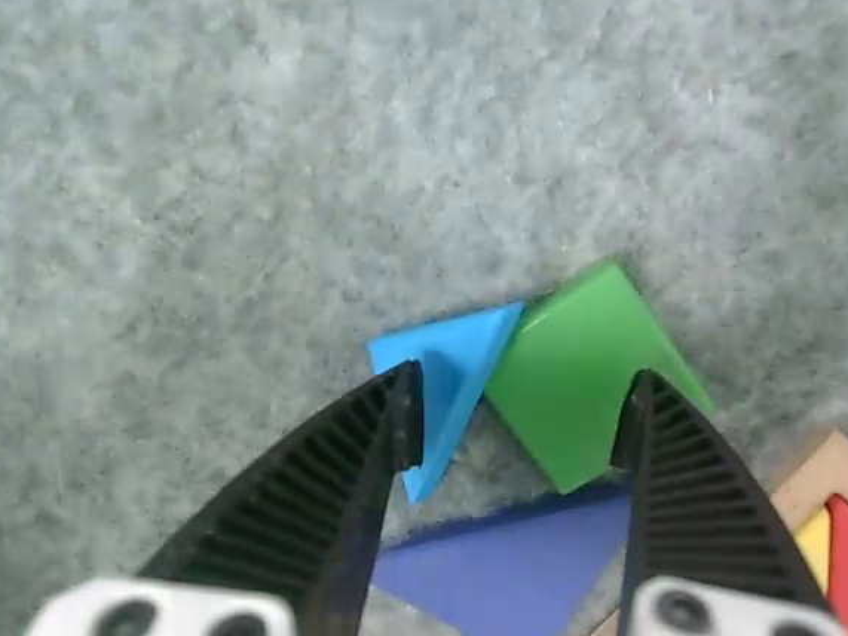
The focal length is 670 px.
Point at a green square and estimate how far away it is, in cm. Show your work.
Position in the image: (576, 349)
Edges: (513, 431), (661, 330)
Span in the image = sqrt((661 - 513)**2 + (431 - 330)**2) = 179 px
True span ~ 3.5 cm
Depth = focal length * true span / span in the image = 670 * 3.5 / 179 = 13.1 cm
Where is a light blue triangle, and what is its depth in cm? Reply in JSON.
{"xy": [458, 349], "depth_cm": 12.3}
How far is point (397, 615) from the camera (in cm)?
14.8
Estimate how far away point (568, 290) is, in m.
0.13
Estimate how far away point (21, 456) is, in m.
0.14
